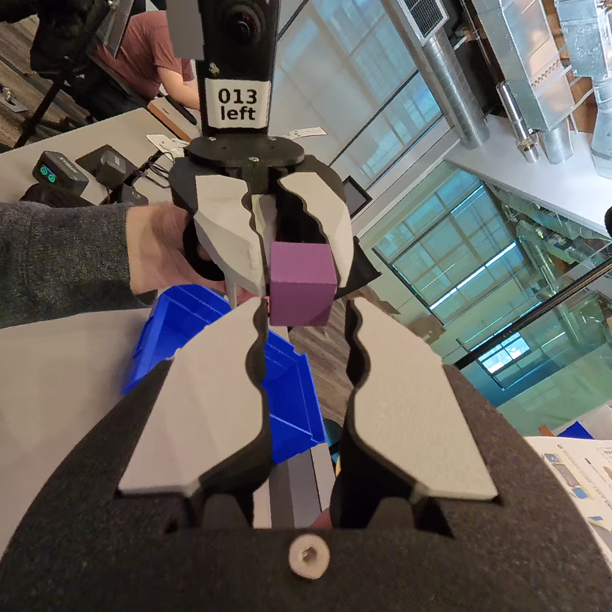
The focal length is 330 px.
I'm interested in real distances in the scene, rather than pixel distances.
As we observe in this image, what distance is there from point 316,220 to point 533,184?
4.30 metres

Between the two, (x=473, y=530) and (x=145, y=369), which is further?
(x=145, y=369)

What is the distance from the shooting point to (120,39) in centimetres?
149.3

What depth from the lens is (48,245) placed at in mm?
258

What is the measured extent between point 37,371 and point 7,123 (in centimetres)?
229.1

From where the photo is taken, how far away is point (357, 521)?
32.2 centimetres

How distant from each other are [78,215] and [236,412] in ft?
0.90

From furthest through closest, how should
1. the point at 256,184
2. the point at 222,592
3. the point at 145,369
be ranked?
the point at 145,369
the point at 256,184
the point at 222,592

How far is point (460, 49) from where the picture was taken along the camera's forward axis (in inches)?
164.32

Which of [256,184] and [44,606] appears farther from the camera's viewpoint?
[256,184]

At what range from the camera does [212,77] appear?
0.660 feet

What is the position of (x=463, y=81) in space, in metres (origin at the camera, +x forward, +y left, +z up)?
(4.135, -1.875, 2.642)

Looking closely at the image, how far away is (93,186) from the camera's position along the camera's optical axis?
80.2 cm

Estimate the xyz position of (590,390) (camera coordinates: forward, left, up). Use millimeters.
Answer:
(4211, -3693, -1126)

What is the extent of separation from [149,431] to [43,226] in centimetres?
27.0

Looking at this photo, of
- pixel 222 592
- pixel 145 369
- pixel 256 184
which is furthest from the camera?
pixel 145 369

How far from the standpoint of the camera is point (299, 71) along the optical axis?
4491 millimetres

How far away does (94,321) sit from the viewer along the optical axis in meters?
0.47

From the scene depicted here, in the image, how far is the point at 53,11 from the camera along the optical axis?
5.537 ft

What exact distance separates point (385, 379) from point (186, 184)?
14.8 cm

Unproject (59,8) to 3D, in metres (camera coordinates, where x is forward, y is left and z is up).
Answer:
(1.679, 1.169, 1.395)

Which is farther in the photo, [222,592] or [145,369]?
[145,369]

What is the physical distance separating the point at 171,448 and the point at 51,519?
0.070ft
